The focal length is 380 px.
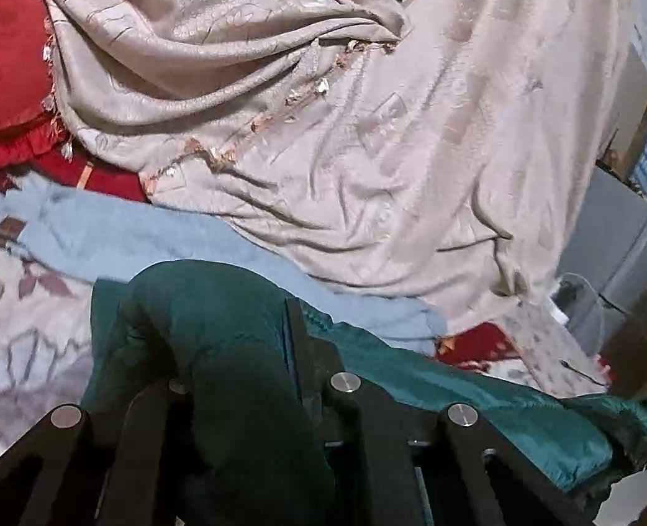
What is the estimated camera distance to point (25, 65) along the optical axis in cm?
36.6

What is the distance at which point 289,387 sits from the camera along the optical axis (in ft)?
0.277

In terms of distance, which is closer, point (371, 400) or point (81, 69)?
point (371, 400)

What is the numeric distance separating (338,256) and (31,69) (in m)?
0.611

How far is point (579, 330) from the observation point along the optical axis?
1029 mm

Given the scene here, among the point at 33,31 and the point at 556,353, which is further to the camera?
the point at 556,353

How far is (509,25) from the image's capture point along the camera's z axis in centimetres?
69.3

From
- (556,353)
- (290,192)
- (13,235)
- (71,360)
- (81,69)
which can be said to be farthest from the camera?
(556,353)

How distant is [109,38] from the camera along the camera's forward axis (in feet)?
1.378

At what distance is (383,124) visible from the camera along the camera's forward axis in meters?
0.709

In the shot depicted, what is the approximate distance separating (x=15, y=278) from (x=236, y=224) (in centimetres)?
35.7

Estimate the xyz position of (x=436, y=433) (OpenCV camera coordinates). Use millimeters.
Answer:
(26, 38, 77)

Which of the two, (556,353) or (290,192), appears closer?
(290,192)

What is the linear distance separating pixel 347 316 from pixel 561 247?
2.676ft

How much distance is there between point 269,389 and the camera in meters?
0.082

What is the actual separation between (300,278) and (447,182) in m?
0.352

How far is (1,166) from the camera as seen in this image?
40.5 cm

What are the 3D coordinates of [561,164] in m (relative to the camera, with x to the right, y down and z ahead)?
(0.740, -0.270, 0.976)

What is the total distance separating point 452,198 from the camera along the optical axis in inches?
28.47

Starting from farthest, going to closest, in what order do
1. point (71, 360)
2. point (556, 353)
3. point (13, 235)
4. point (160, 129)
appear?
point (556, 353), point (160, 129), point (13, 235), point (71, 360)

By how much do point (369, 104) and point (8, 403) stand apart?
71.4 cm

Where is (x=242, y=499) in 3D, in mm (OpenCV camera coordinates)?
(-14, 48, 64)

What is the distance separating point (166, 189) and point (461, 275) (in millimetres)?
621
